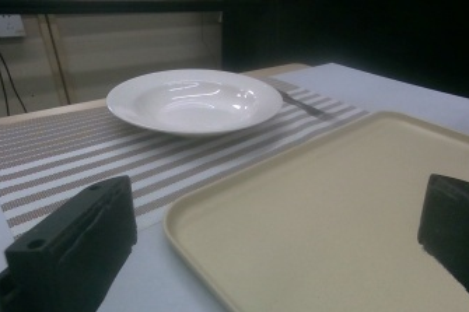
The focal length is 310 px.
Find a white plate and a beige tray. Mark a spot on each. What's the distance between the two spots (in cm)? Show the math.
White plate: pixel (188, 102), depth ≈ 42.7 cm
Beige tray: pixel (293, 235), depth ≈ 23.0 cm
Gap across the image ≈ 18.4 cm
Depth gap = 42.7 − 23.0 = 19.7 cm
Straight-line distance = √(gap across the image² + depth gap²) = √(18.4² + 19.7²) = 27.0 cm
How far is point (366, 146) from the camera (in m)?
0.358
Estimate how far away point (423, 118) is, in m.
0.458
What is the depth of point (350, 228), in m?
0.241
